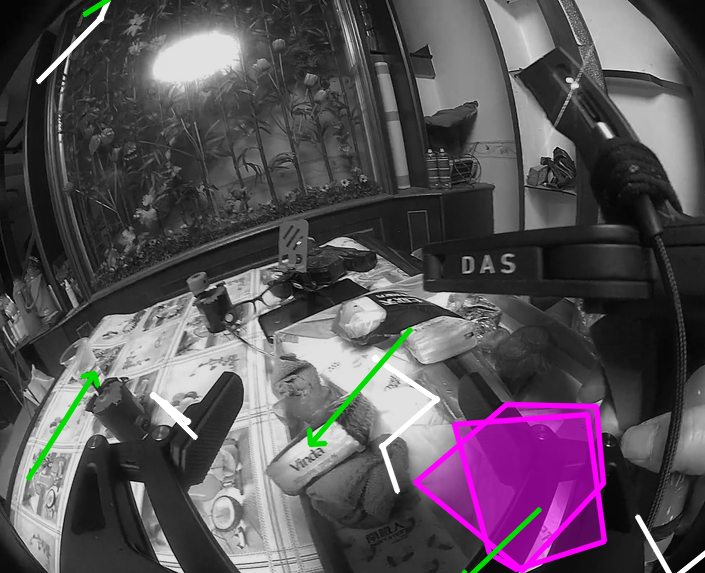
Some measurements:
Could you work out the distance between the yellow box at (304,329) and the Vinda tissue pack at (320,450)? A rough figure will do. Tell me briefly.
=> Approximately 187 mm.
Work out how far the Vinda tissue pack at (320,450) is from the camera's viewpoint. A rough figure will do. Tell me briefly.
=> I'd estimate 112 mm.
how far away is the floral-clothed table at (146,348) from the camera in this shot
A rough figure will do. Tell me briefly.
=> Approximately 382 mm.
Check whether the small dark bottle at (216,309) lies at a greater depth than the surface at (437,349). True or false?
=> True.
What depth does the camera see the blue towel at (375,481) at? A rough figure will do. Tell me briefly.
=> It's about 105 mm away.
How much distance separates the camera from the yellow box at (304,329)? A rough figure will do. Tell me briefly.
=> Estimated at 291 mm.
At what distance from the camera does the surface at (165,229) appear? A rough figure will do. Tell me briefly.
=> About 1110 mm from the camera.
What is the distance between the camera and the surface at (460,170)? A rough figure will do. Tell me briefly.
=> The depth is 1300 mm.
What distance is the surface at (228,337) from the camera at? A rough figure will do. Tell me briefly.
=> The depth is 373 mm.
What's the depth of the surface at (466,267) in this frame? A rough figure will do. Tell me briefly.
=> Somewhere near 95 mm.
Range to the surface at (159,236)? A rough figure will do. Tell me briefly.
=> 1106 mm from the camera.
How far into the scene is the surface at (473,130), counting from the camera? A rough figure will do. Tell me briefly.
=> The camera is 1287 mm from the surface at (473,130).
